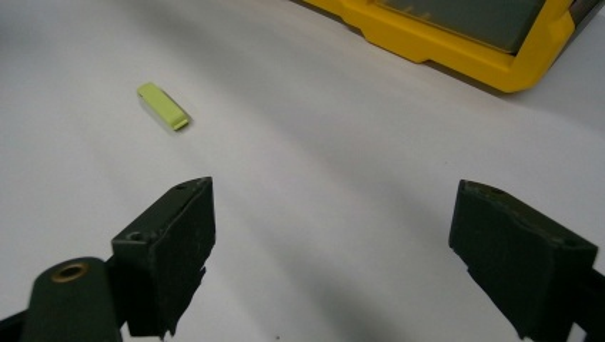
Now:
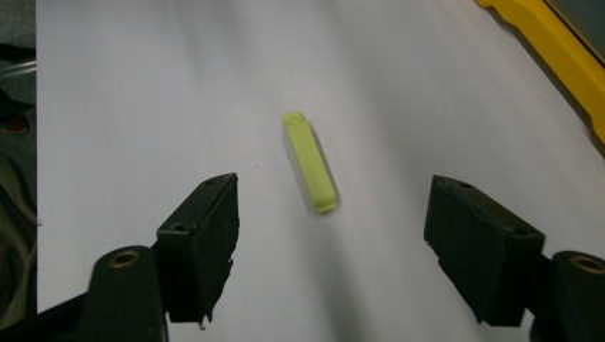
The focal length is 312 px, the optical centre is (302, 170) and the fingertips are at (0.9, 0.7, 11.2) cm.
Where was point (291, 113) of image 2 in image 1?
[142, 84]
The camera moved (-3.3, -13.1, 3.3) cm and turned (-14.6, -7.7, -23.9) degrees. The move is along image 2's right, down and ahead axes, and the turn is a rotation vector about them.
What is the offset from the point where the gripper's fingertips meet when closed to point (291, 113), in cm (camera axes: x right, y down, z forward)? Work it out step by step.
Match in image 1: (142, 84)
Lens distortion: small
Corrected for the turn = (142, 84) rotated by (14.6, 7.7, 23.9) degrees = (242, -57)
Parallax in y = -57 - 113 = -170 px
Pixels from centre = -57 - 170 = -227 px
Depth = (focal length * move down - pixels from centre * move ahead) / parallax = (312 * (-13.1) - (-227) * 3.3) / (-170) = (-4087.2 - (-749.1)) / (-170) = -3338.1 / (-170) = 19.6 cm
Right of the camera = (x - centre x) * depth / focal length = (291 - 302) * 19.6 / 312 = -0.7 cm
Down from the camera = (y - centre y) * depth / focal length = (113 - 170) * 19.6 / 312 = -3.6 cm
From the fingertips = (right, down, depth) - fingertips = (-0.7, -3.6, 19.6) - (0.9, 0.7, 11.2) = (-1.6, -4.3, 8.4) cm
Between the fingers? no
